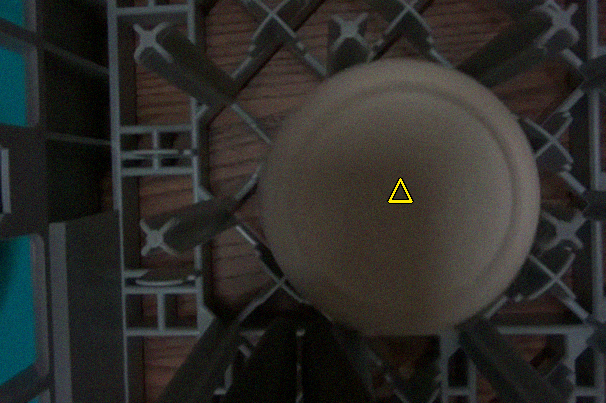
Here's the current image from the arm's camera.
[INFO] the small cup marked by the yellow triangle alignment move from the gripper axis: 2cm to the right, 3cm up
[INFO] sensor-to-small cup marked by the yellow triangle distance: 9cm
